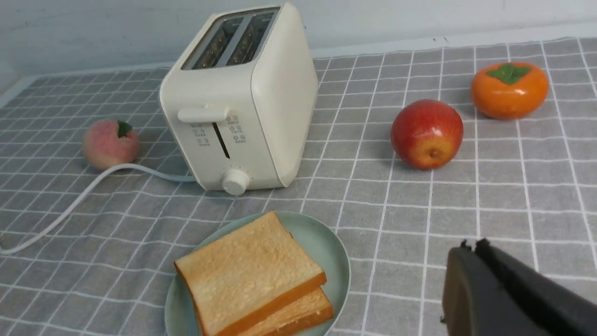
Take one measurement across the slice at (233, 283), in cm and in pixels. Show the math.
True size ≈ 11.1 cm
Opposite edges: (194, 304), (301, 248)
Size in the image = √((301 - 194)² + (304 - 248)²) = 121 px
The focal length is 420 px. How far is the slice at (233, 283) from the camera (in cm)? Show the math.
Distance from the camera = focal length · true size / size in the image = 420 · 11.1 / 121 = 38.5 cm
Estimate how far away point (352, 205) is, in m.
0.488
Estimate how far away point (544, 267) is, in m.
0.382
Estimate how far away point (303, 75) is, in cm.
56.4
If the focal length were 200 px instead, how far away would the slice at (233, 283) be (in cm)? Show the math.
Distance from the camera = focal length · true size / size in the image = 200 · 11.1 / 121 = 18.3 cm
